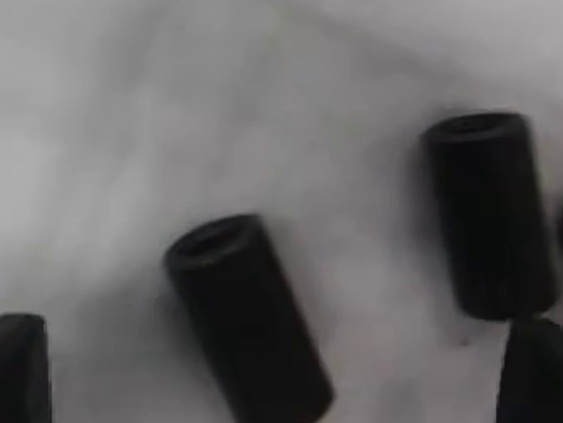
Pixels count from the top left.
<question>The sleeve at (246, 325) — depth? A rough figure will do. Don't use digits.</question>
<answer>one hundred thirty-one millimetres</answer>
<question>What distance is the spot at pixel (89, 27) from the camera at? A rough figure will do. Don't use digits.</question>
<answer>one hundred thirty millimetres</answer>
<question>how far away is the spot at pixel (415, 323) from the camera in this shot
A rough figure will do. Don't use digits.</question>
<answer>one hundred fifty-eight millimetres</answer>
<question>Please give distance of the spot at pixel (171, 350) from the sleeve at (246, 325). A rough figure will do. Don't use digits.</question>
<answer>twenty-one millimetres</answer>
